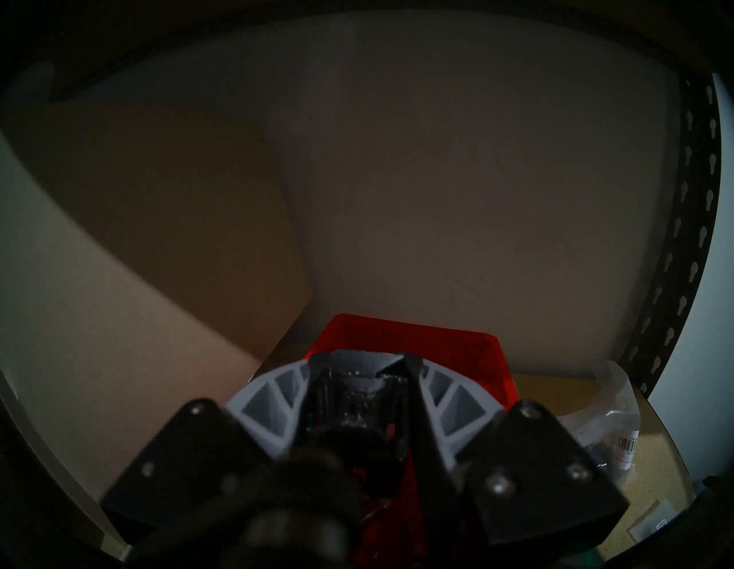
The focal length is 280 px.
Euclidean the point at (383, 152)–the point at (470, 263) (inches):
5.7
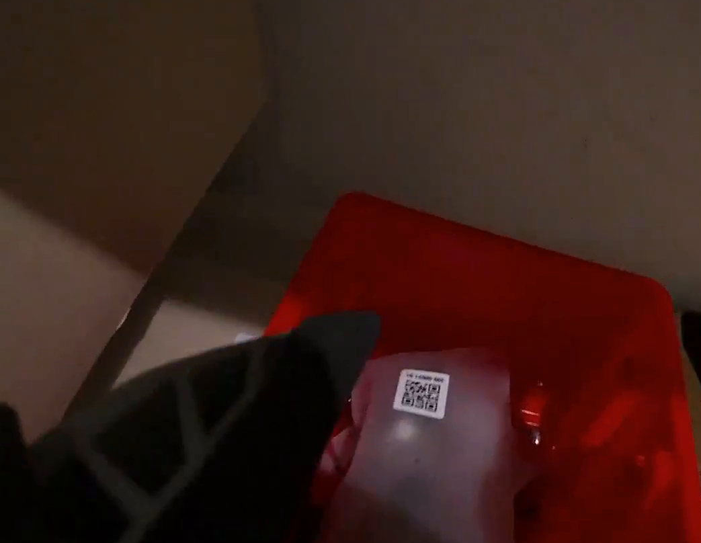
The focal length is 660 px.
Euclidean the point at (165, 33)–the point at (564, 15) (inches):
6.7
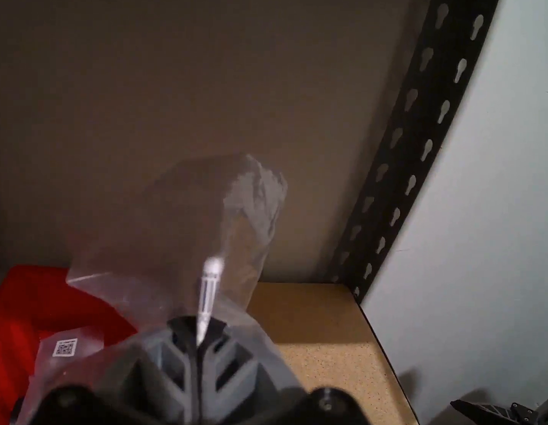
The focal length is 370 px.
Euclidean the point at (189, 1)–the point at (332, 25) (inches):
4.7
